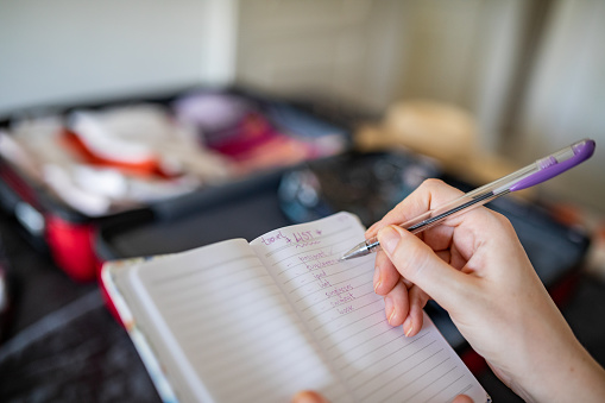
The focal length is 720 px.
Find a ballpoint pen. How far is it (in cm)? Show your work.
Pixel: (491, 191)
Opposite edges: (341, 258), (593, 146)
Size in pixels = √((593 - 341)² + (258 - 146)²) = 276 px
Actual size ≈ 14.2 cm
Distance = focal length · actual size / size in pixels = 720 · 14.2 / 276 = 37.0 cm
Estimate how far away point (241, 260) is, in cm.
35.6
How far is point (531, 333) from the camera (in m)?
0.356
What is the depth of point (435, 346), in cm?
38.1
